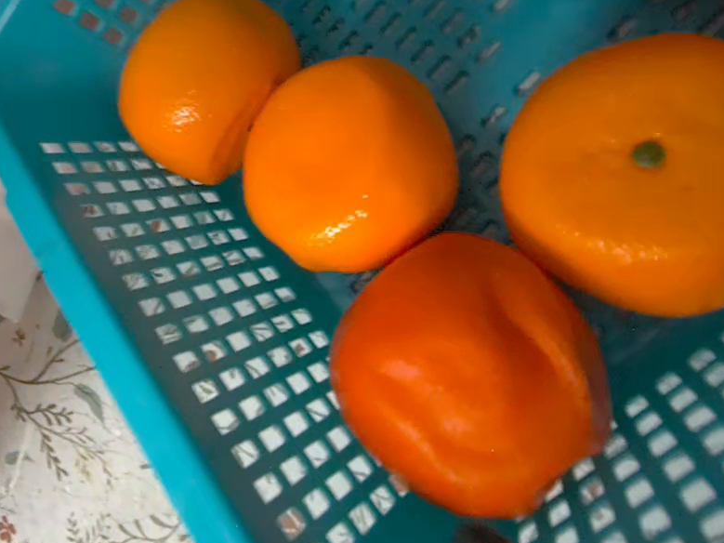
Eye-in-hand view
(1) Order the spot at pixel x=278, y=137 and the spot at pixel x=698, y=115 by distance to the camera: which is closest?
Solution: The spot at pixel x=698, y=115.
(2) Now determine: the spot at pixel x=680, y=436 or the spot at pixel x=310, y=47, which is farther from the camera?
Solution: The spot at pixel x=310, y=47.
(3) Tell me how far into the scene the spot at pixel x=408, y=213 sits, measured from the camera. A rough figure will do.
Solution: Roughly 0.21 meters.
